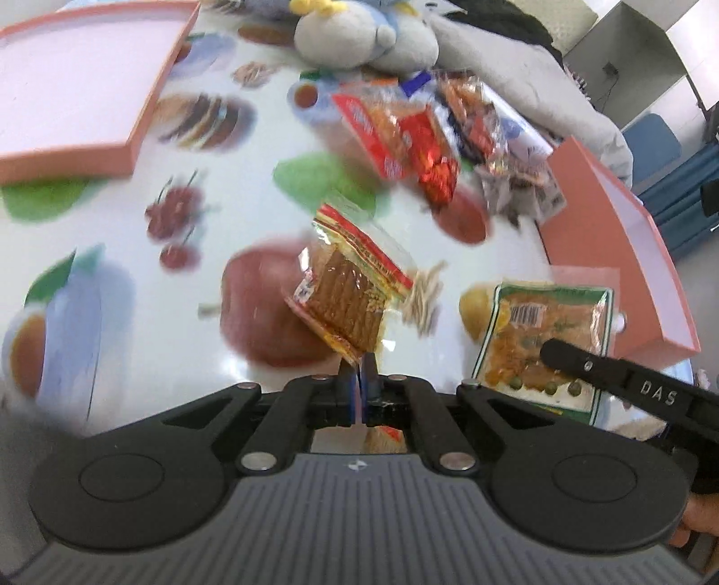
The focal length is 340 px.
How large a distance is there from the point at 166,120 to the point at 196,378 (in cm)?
22.1

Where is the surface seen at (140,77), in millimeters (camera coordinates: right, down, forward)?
(-218, -204, 236)

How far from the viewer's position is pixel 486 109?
41.4 cm

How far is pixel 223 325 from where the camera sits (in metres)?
0.18

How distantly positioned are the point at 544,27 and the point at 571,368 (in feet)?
3.49

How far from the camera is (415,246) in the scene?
0.951 feet

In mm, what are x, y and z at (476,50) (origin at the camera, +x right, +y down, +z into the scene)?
(222, -437, 499)

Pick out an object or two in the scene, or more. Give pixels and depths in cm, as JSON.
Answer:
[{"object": "brown wafer packet", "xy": [348, 299], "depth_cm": 17.9}]

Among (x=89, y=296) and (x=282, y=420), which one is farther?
(x=89, y=296)

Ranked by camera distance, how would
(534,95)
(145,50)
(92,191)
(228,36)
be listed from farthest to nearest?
1. (534,95)
2. (228,36)
3. (145,50)
4. (92,191)

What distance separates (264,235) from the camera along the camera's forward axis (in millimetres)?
228

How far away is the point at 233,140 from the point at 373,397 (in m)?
0.25

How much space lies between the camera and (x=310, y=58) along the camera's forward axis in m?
0.34

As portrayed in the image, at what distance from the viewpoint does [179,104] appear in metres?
0.25

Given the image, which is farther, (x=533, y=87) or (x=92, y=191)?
(x=533, y=87)

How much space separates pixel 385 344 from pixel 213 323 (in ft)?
0.38

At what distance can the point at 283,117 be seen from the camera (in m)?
0.30

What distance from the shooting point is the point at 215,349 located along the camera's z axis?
17.3 cm
